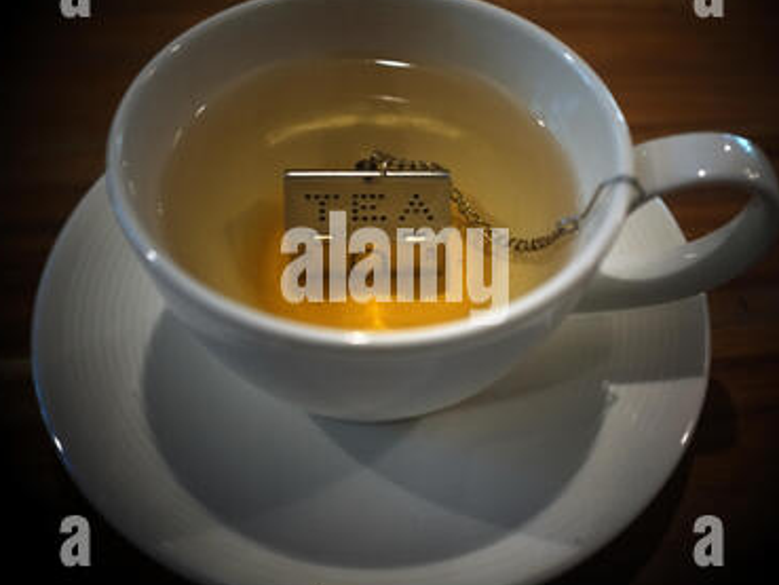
Q1. What is the true 3D distance from the white saucer near (343, 474) to the cup rim near (372, 336) in cm? Just the number.
A1. 4.5

Q2. So how far is point (630, 433) from point (279, 330) in cm? Just the number.
A2. 8.3

Q3. The white saucer near (343, 474) is how far from the camera in cm? Just the number.
A3. 20.8

Q4. Find the real distance, not the image one, between point (222, 112) and point (617, 389). (Unit: cm) Just the number.
A4. 11.4

Q5. Point (617, 389) vs the cup rim near (372, 336): how much deeper into the scene is the first in cm? Just the number.
A5. 4.8

Q6. Is point (222, 112) more distant from the camera than 10 centimetres? Yes or no?
A6. Yes

Q7. Camera-to-point (279, 330) range in cm? Just the number.
A7. 17.5

Q8. Looking at this photo, what's the depth of point (630, 433) in cm? Just the number.
A8. 21.6

